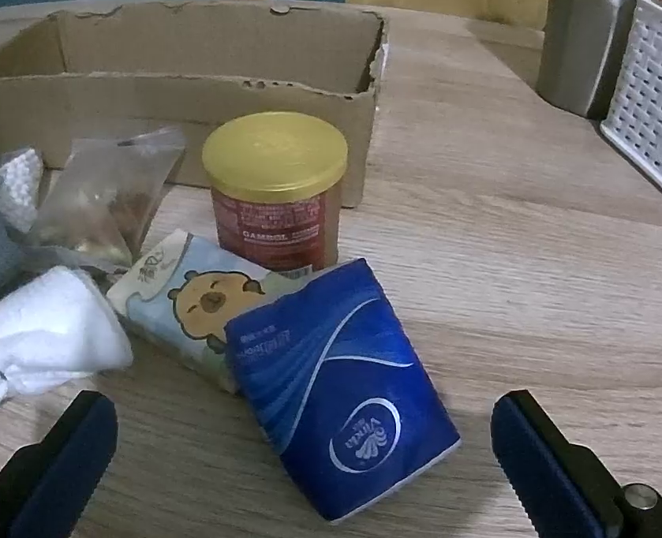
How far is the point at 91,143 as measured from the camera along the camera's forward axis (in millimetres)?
235

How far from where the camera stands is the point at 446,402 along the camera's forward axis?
0.181 metres

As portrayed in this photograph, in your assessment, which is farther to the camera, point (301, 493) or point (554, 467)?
point (301, 493)

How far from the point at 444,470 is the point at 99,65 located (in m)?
0.365

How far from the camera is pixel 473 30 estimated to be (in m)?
0.474

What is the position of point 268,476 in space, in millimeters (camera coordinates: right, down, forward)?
(-21, 72, 157)

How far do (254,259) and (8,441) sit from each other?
0.420 ft

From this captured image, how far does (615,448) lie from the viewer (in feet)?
0.541

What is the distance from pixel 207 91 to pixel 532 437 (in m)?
0.192

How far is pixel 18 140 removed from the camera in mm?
255

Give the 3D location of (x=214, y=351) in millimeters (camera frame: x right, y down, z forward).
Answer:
(-41, 29, 165)

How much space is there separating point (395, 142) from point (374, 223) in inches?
3.17

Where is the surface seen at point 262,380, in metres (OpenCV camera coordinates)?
(-0.021, 0.035, 0.148)

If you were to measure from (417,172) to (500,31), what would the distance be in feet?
1.078

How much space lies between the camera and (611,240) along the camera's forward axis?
249 millimetres

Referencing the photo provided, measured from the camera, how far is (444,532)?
0.477 feet

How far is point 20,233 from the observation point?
202 mm

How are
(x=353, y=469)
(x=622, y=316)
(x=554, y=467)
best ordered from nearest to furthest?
(x=554, y=467), (x=353, y=469), (x=622, y=316)

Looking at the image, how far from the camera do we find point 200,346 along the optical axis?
166mm

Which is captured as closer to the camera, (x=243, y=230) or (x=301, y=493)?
(x=301, y=493)

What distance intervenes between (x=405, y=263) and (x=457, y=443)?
0.319 feet

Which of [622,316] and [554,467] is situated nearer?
[554,467]

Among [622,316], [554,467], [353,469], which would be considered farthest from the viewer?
[622,316]
